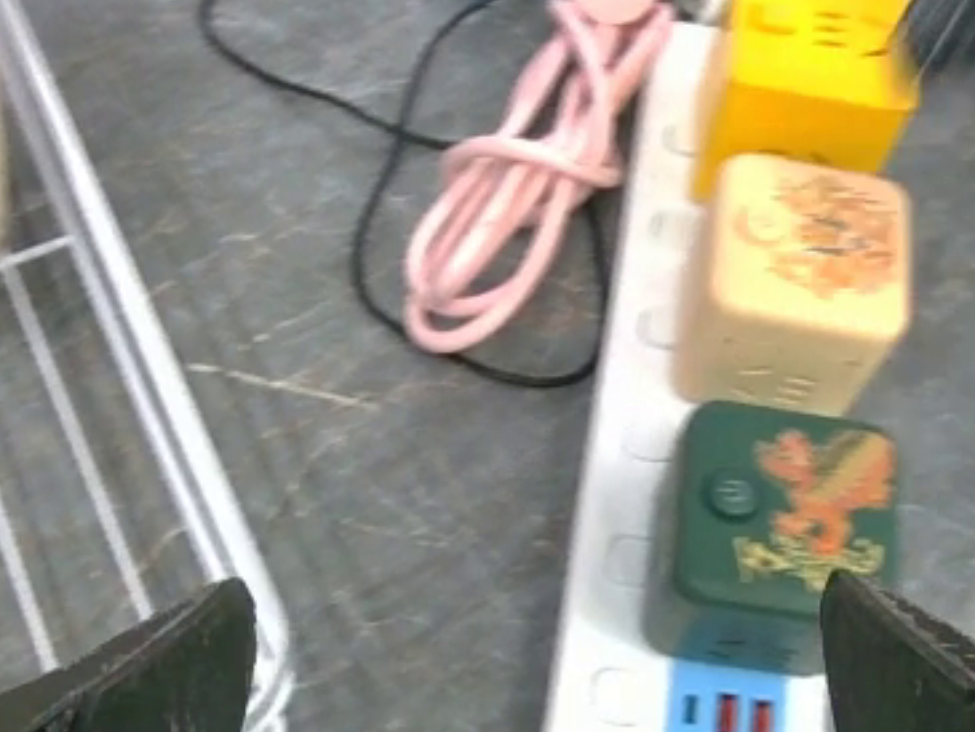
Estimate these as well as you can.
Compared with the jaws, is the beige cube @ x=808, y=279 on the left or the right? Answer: Right
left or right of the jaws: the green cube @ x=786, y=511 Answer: Right
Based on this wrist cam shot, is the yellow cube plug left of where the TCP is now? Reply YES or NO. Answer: NO
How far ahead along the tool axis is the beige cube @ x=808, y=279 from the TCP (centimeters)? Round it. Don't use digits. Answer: Fourteen centimetres
